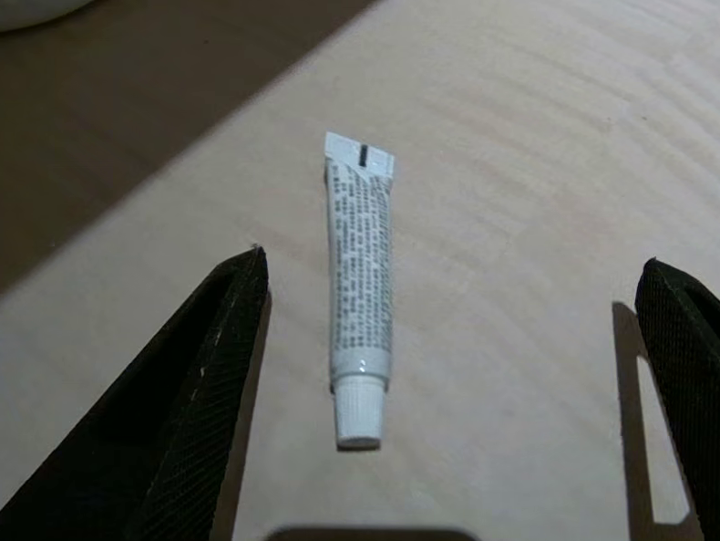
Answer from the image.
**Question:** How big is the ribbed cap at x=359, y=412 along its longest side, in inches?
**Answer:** about 0.6 inches

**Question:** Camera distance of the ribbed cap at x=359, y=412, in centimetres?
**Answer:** about 11.6 centimetres

